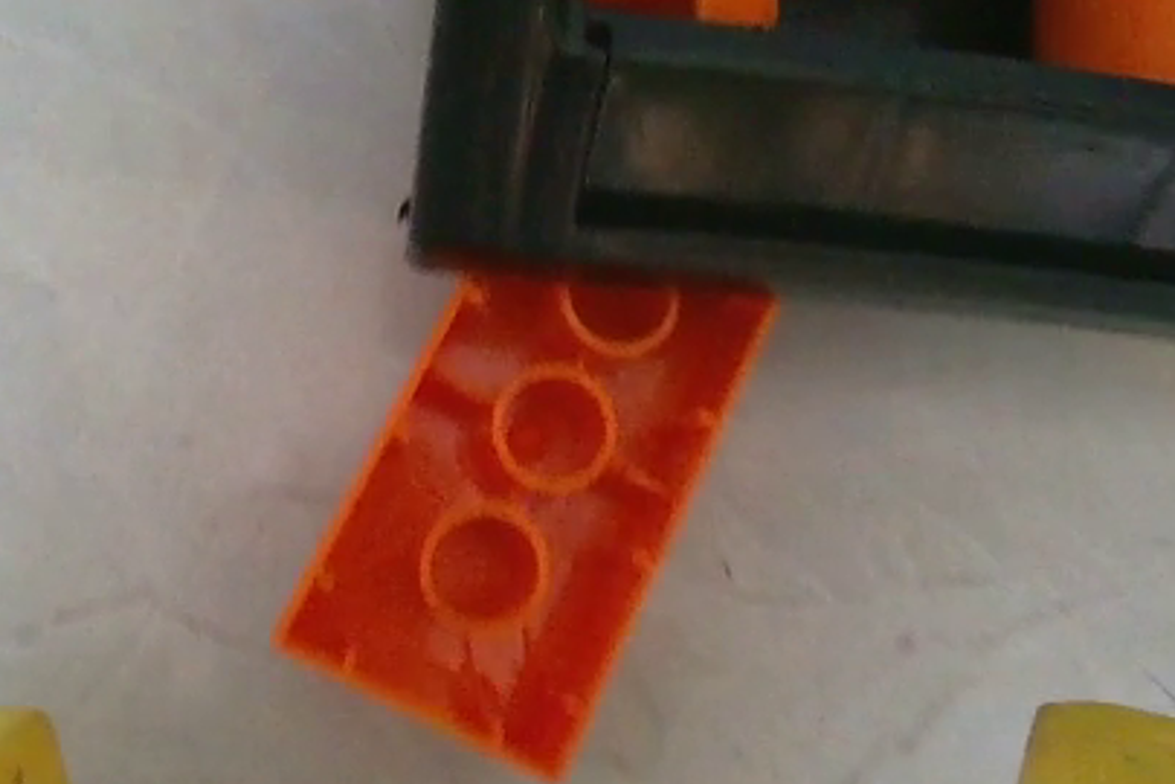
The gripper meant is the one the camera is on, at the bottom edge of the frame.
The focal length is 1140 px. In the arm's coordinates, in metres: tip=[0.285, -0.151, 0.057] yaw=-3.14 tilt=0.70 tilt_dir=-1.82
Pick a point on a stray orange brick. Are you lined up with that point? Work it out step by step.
Stray orange brick: at (535, 512)
Spot straight below the gripper: (500, 740)
Error right in the picture ≈ 0.004 m
Error up in the picture ≈ 0.022 m
Picture right, in the arm's axes = (cos(yaw), sin(yaw)) = (cos(-3.14), sin(-3.14)) = (-1.000, -0.002)
Picture up, in the arm's axes = (-sin(yaw), cos(yaw)) = (0.002, -1.000)
Move = error right × picture right + error up × picture up = 0.004 × (-1.000, -0.002) + 0.022 × (0.002, -1.000) = (-0.004, -0.022) m
Goal = tip + move = (0.285, -0.151) + (-0.004, -0.022) = (0.281, -0.173) m
Length of the move = √((-0.004)² + (-0.022)²) = 0.022 m
Lined up (within 0.02 m)? 0.022 ≥ 0.02, so no
